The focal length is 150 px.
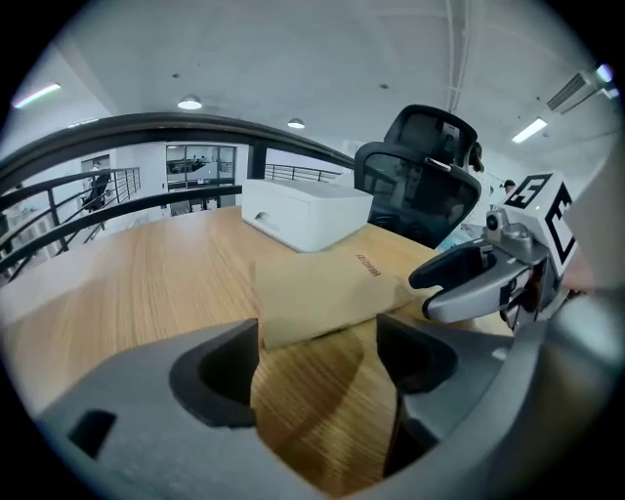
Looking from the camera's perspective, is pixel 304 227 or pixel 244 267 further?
pixel 304 227

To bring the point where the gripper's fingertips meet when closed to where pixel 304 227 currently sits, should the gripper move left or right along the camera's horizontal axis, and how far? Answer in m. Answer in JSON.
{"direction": "left", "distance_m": 0.027}

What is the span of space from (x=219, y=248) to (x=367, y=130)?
5.098 metres

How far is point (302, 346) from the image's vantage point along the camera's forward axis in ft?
0.329

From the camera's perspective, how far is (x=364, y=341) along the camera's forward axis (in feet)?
0.360

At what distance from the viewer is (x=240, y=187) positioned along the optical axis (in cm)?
49.0

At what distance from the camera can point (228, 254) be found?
0.598ft

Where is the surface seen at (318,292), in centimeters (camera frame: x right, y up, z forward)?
(0.1, -4.9, 15.4)

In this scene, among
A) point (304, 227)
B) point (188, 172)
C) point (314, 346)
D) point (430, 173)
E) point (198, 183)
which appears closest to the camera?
point (314, 346)

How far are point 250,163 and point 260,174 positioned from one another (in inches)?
2.15

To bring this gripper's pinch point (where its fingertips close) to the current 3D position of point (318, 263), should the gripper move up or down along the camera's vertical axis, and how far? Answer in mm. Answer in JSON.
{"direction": "up", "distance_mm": 31}

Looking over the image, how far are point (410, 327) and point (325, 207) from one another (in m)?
0.164

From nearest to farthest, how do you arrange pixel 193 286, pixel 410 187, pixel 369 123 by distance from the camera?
pixel 193 286
pixel 410 187
pixel 369 123

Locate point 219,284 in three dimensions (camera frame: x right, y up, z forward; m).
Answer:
(-0.103, -0.040, 0.136)

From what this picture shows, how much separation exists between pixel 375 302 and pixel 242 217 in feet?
0.941

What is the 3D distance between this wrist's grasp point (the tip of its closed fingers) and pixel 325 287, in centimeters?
5.3

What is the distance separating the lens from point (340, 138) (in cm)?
403.5

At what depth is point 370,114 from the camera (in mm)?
3220

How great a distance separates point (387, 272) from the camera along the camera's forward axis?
20.7 cm

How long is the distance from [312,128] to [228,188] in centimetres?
520.1

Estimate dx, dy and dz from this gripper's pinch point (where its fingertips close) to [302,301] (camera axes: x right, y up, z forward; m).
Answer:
(-0.023, 0.000, 0.030)

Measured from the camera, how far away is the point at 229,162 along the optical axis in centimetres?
544.2

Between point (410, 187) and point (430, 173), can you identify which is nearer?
point (430, 173)

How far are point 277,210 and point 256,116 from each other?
21.541ft

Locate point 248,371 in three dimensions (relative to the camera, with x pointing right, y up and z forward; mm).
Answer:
(-43, -77, 70)

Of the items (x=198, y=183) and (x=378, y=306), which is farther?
(x=198, y=183)

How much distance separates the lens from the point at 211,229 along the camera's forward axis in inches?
9.23
